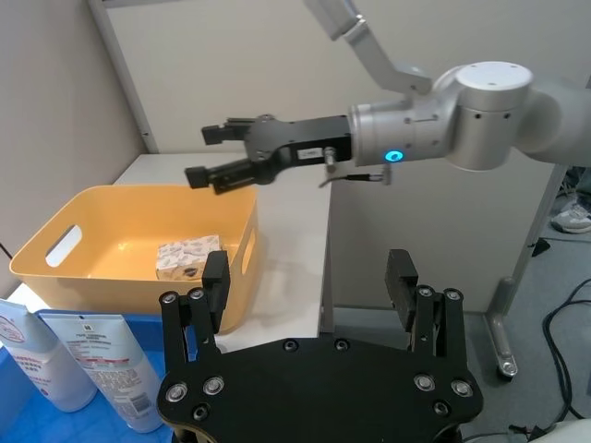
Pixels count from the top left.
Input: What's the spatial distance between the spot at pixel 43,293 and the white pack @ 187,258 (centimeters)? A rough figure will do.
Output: 17 cm
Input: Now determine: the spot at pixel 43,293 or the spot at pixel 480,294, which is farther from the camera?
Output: the spot at pixel 480,294
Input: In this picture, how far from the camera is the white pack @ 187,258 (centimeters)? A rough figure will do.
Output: 46 cm
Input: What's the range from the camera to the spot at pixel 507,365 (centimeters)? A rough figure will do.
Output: 101 cm
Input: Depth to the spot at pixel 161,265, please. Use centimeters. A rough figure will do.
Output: 45 cm
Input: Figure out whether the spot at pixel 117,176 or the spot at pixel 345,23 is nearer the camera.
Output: the spot at pixel 345,23
